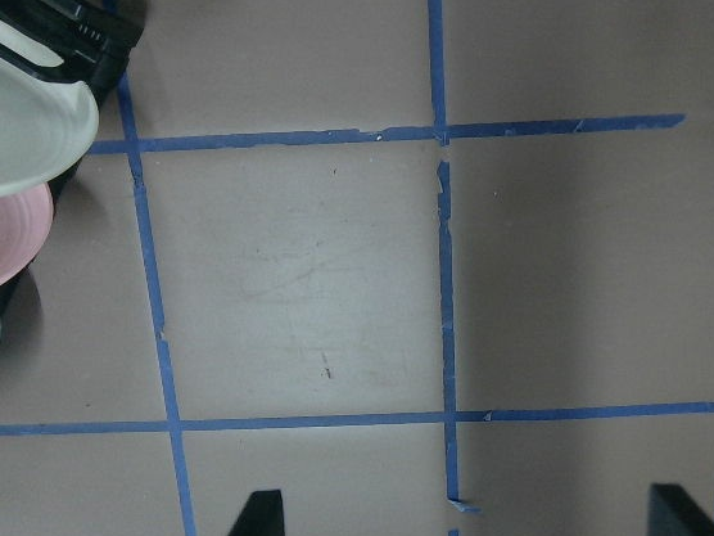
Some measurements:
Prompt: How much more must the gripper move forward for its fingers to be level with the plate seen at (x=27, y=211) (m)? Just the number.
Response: 0.274

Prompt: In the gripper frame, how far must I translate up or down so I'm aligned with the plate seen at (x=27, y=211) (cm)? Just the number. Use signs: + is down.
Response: -8.1

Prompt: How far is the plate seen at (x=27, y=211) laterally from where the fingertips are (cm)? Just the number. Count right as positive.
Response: -29.2

